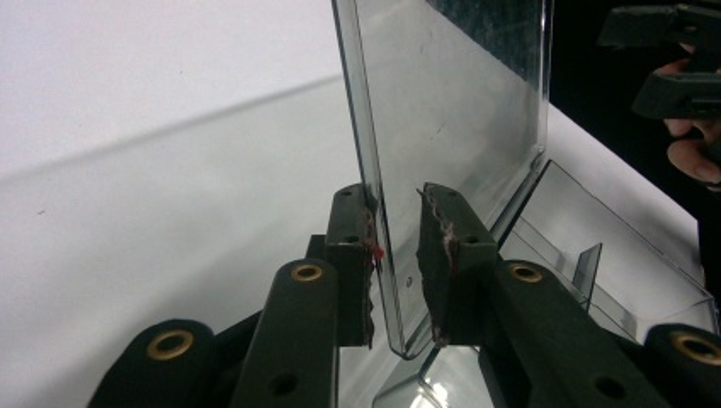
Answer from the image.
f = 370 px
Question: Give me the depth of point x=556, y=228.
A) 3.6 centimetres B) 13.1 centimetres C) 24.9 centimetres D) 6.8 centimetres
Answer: C) 24.9 centimetres

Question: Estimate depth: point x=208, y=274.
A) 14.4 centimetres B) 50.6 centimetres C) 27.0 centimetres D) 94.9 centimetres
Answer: A) 14.4 centimetres

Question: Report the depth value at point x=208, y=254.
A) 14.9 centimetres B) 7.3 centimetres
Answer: A) 14.9 centimetres

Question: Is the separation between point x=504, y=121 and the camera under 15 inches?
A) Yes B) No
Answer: A) Yes

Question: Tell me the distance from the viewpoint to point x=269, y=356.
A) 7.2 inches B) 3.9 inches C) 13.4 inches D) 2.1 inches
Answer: D) 2.1 inches

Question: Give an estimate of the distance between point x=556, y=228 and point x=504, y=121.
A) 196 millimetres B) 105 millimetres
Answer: B) 105 millimetres

